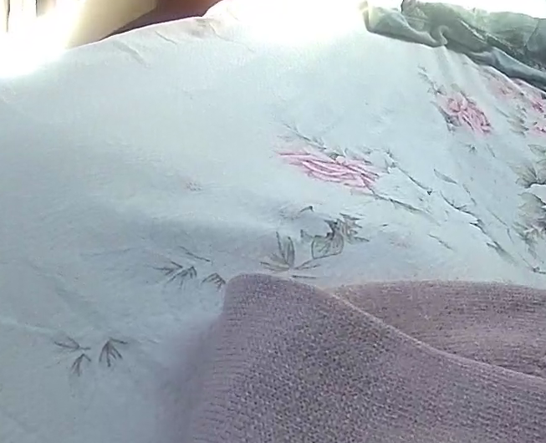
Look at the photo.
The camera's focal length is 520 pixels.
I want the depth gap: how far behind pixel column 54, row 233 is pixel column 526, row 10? Roughly 65.7 centimeters.
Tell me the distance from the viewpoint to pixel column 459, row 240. Roughly 40.4 centimeters.
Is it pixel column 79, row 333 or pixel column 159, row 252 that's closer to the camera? Pixel column 79, row 333.
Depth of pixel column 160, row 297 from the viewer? Roughly 26.0 centimeters.
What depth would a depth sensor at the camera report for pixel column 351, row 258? Roughly 29.7 centimeters.
